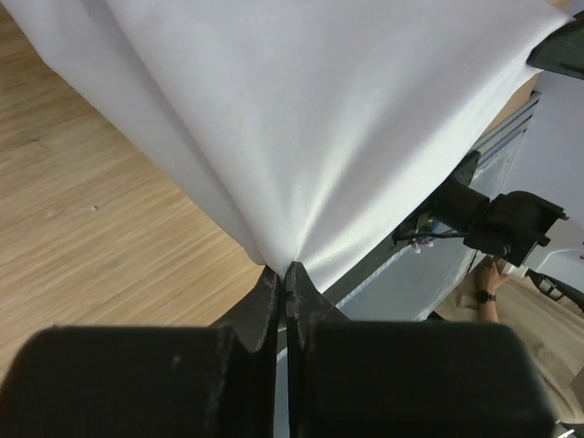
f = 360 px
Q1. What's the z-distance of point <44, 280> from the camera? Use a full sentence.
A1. Relative to the camera, point <44, 280> sits at a depth of 198 millimeters.

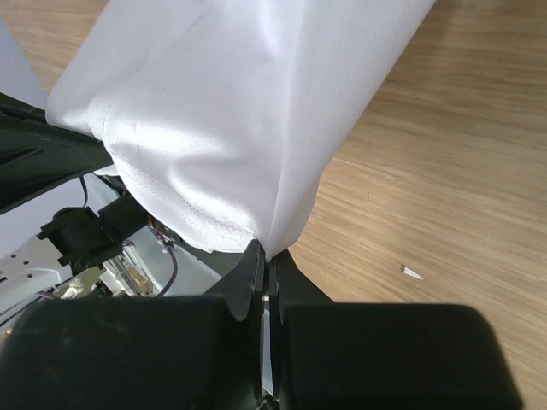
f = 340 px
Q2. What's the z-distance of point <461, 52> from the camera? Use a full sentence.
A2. Relative to the camera, point <461, 52> sits at a depth of 129 millimeters.

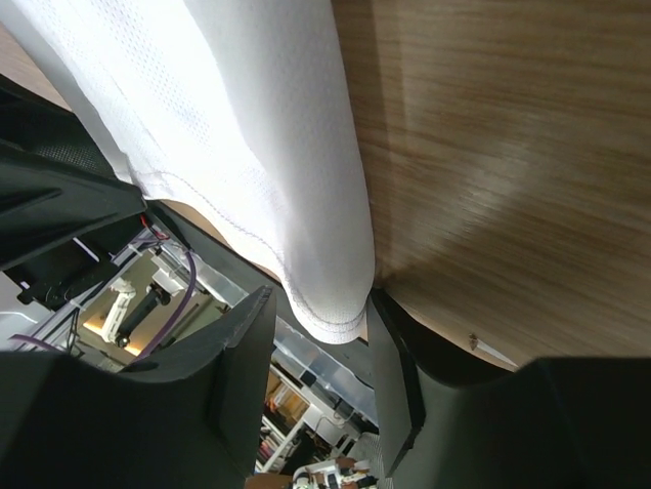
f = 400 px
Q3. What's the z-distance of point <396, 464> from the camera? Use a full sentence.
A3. Relative to the camera, point <396, 464> sits at a depth of 87 millimeters.

